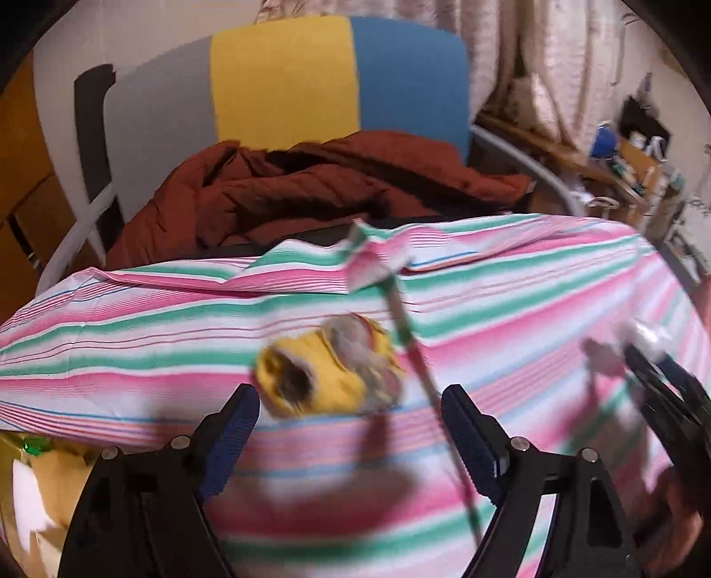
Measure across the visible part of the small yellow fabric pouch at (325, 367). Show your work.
True size ≈ 4.4 cm
Opposite edges: (311, 330), (343, 413)
Apparent size = √((343 − 311)² + (413 − 330)²) = 89 px
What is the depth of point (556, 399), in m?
0.16
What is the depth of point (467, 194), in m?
0.32
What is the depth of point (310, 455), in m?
0.14
